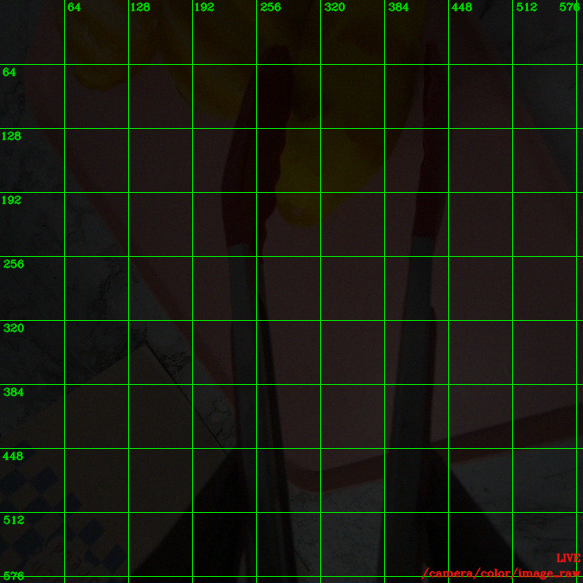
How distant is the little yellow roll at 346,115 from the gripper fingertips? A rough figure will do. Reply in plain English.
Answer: The little yellow roll at 346,115 sits 12 centimeters from the gripper's fingertips.
